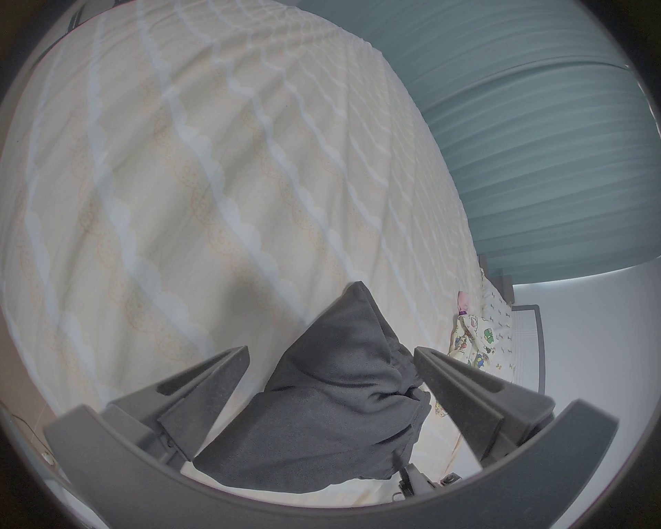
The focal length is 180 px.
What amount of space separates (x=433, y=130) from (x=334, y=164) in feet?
4.51

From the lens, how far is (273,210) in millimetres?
148

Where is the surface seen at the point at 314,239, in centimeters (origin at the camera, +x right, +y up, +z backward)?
(-1.5, 2.4, -17.3)

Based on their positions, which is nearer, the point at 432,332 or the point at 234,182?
the point at 234,182

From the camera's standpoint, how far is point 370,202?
248 millimetres

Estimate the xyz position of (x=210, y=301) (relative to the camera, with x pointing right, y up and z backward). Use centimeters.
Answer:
(-8.2, -2.5, -10.8)

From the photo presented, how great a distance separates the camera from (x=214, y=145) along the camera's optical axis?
114mm

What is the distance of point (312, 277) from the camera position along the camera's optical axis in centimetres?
16.5

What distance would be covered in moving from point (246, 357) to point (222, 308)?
43mm

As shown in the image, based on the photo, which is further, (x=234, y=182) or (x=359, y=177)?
(x=359, y=177)

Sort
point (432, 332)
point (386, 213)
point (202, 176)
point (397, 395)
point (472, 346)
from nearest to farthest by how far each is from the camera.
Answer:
point (202, 176) < point (397, 395) < point (386, 213) < point (432, 332) < point (472, 346)

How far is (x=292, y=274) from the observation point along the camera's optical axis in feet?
0.50

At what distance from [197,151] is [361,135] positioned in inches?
10.46

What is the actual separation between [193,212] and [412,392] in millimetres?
363

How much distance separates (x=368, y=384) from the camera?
16.6cm

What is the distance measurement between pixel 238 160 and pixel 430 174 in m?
0.60

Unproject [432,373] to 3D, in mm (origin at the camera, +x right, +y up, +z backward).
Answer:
(47, -50, -67)

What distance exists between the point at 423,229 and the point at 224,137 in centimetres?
39.7

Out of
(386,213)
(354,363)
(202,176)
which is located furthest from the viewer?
(386,213)

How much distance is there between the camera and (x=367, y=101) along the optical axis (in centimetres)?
31.8

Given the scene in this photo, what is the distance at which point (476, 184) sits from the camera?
102.6cm

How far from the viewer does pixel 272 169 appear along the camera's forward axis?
15.1 centimetres

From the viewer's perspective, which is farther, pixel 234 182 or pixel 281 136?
pixel 281 136
